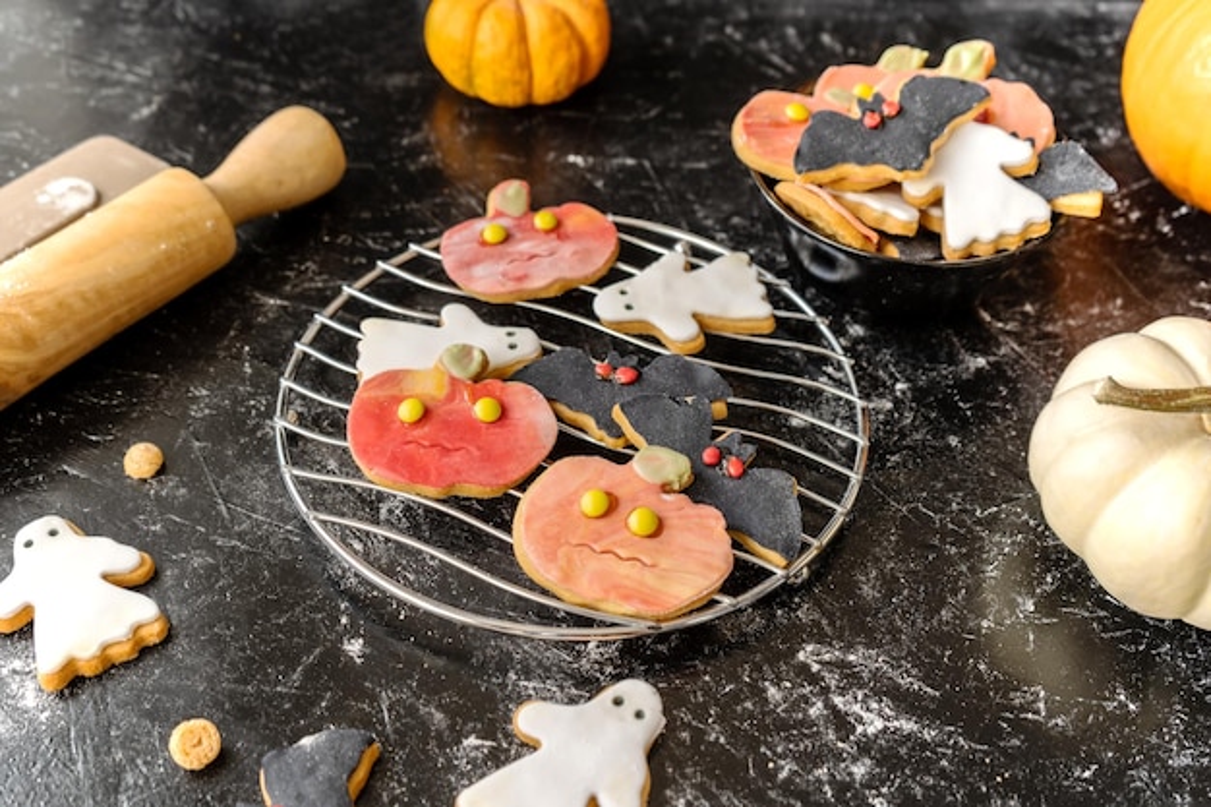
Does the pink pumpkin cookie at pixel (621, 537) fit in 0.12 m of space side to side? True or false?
True

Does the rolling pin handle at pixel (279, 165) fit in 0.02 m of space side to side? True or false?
False

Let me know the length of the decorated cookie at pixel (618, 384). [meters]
Approximately 0.079 m.

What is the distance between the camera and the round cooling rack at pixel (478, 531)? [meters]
Its depth is about 0.719 m.

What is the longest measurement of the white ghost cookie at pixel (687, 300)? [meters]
About 0.067 m, I think.

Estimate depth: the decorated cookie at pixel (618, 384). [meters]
Close to 0.735 m.

